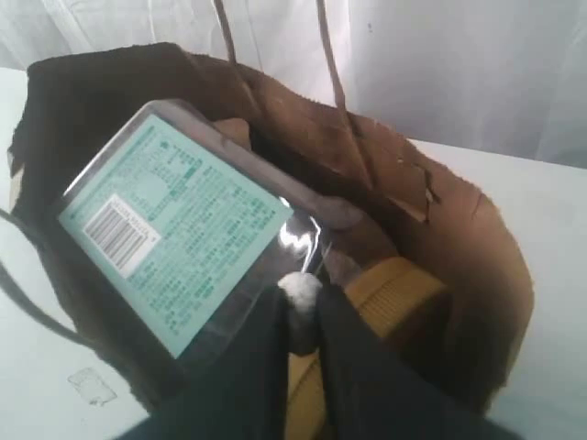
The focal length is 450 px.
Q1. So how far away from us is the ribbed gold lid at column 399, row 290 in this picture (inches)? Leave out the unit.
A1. 6.2

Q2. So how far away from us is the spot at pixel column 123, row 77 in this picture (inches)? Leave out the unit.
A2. 10.7

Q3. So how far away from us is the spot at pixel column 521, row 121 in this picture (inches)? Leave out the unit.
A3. 22.7

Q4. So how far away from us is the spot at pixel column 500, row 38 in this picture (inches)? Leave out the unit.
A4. 20.1

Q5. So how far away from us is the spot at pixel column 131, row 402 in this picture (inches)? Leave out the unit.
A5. 15.3

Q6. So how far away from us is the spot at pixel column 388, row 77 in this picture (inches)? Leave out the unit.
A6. 24.4

